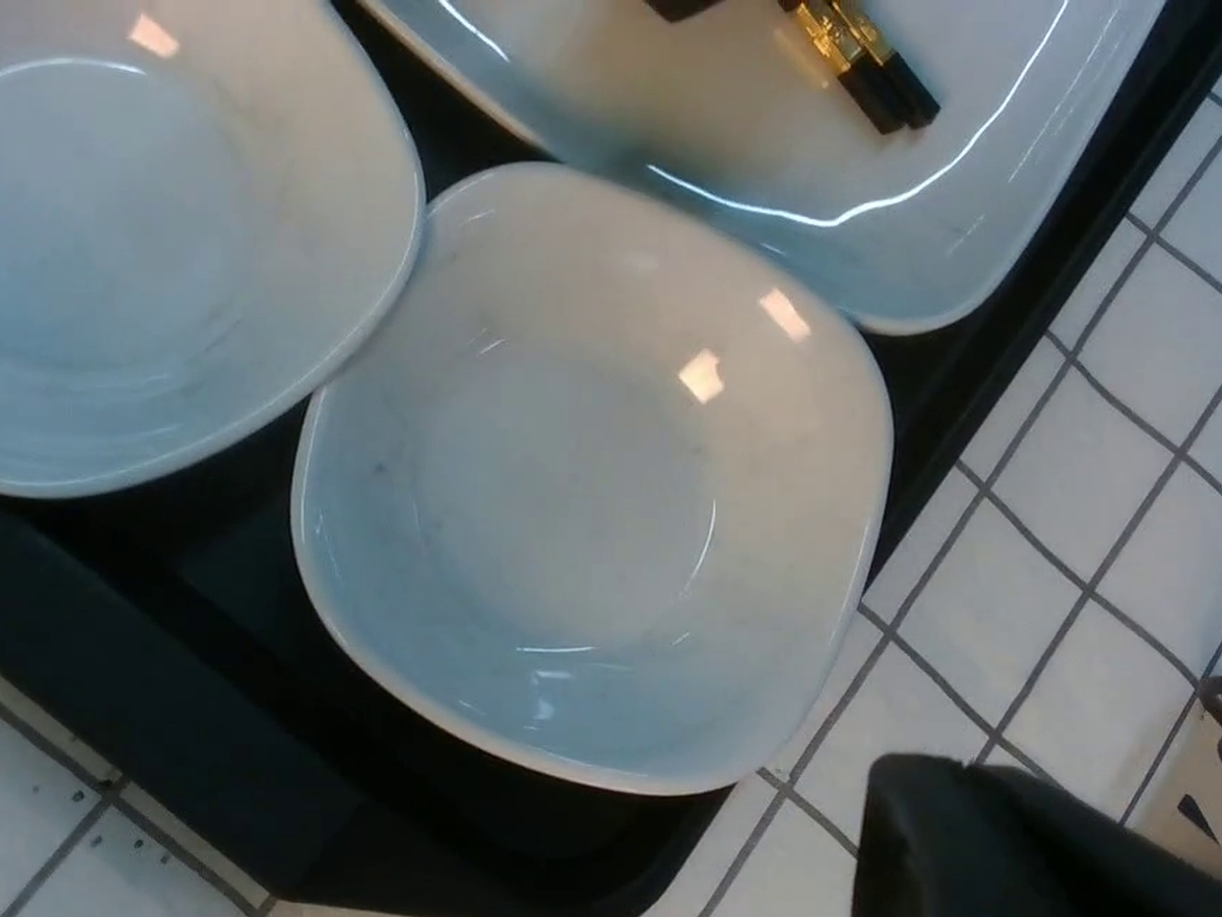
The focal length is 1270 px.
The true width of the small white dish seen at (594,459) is 121 mm.
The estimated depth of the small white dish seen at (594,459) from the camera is 295 mm.
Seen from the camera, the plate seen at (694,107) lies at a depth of 313 mm.
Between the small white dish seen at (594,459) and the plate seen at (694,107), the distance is 93 mm.
